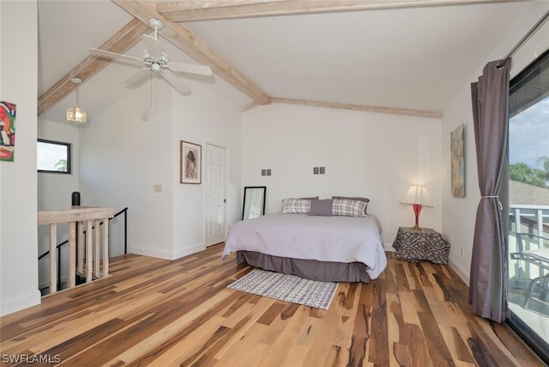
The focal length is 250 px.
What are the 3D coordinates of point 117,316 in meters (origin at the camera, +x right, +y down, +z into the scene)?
(-1.35, 1.14, 2.12)

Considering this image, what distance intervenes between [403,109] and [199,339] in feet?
14.4

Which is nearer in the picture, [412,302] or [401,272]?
[412,302]

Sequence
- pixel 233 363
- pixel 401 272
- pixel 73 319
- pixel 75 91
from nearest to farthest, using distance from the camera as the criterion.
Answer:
pixel 233 363
pixel 73 319
pixel 401 272
pixel 75 91

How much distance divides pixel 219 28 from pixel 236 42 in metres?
0.28

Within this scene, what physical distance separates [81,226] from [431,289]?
4.23 metres

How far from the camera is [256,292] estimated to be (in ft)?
8.55

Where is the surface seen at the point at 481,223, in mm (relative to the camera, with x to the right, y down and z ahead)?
(1740, 331, 2072)

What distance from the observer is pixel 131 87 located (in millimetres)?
4141

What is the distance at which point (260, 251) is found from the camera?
3209 millimetres

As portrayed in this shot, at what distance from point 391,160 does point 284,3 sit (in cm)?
337

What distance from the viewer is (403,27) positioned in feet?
7.01

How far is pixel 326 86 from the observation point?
3828mm

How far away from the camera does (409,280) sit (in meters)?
2.97

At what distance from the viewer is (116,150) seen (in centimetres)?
450

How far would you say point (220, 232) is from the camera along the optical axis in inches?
199

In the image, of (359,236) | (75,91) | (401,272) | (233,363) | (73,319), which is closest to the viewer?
(233,363)

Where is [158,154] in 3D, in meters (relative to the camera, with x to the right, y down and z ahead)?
(-1.91, -0.48, 4.05)

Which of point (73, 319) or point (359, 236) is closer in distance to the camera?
point (73, 319)

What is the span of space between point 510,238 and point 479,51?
170 cm

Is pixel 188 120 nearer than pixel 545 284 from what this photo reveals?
No

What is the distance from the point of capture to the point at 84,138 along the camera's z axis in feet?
16.0

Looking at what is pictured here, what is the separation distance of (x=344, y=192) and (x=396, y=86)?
6.89 ft
